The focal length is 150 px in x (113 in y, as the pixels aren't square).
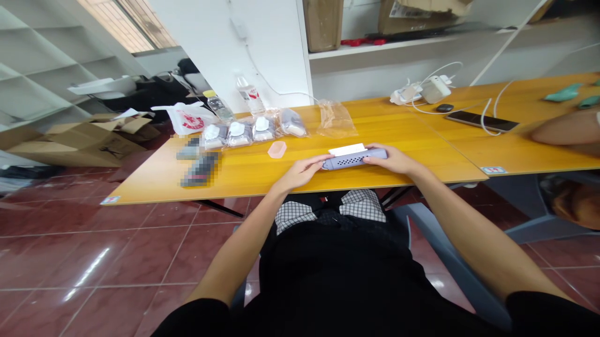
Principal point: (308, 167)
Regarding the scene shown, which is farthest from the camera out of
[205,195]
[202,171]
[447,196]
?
[202,171]

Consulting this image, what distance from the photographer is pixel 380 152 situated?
343 mm

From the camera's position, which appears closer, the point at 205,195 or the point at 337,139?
the point at 205,195

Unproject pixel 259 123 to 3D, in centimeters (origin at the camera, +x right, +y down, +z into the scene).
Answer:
(-17.4, -20.6, 53.4)

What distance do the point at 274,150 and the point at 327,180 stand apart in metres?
0.206

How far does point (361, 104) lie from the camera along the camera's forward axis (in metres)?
0.678

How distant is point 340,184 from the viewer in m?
0.385

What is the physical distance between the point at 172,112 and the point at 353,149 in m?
0.737

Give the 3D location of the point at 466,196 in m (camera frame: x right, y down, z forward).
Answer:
(1.211, 0.299, 1.150)

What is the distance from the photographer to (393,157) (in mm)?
349

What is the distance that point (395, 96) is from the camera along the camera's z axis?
613 mm

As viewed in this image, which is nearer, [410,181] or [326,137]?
[410,181]

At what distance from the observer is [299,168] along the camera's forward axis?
13.56 inches

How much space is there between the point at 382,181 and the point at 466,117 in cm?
61.2

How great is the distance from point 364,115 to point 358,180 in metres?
0.389

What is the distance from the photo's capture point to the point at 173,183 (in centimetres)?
44.9

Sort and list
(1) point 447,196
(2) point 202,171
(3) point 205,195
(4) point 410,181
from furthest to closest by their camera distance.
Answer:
(2) point 202,171, (3) point 205,195, (4) point 410,181, (1) point 447,196

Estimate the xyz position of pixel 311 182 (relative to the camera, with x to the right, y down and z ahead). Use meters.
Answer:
(0.009, 0.056, 0.395)

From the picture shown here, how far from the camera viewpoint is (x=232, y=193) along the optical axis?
41.0cm

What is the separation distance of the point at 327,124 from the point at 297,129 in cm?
10.9

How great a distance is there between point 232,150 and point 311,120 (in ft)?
1.286

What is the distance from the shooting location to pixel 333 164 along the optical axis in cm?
35.2

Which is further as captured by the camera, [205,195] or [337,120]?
[337,120]
